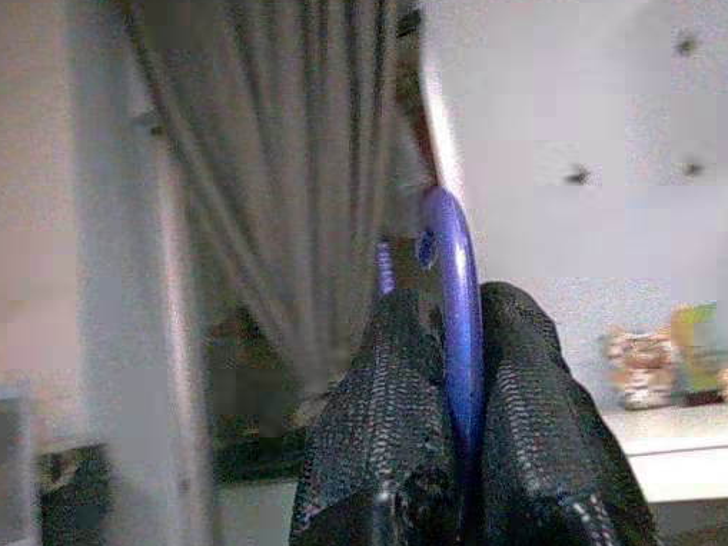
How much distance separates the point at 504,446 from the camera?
0.06 metres

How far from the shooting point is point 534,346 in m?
0.07

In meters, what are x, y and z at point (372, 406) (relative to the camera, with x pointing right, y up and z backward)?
(0.001, -0.015, -0.064)

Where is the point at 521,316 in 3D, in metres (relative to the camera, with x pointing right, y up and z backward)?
(0.022, -0.006, -0.080)

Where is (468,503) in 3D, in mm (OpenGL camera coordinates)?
(12, -27, -69)

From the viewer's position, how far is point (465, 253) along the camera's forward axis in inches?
3.05

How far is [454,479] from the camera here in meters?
0.06

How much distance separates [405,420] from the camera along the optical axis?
6.2 cm

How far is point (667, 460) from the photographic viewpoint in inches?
30.31

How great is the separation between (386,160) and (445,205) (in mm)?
1252

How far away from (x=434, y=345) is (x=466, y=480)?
0.054ft

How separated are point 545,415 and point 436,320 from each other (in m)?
0.02

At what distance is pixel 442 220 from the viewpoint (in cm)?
8.2

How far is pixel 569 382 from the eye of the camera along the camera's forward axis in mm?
69

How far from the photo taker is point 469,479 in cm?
6.8
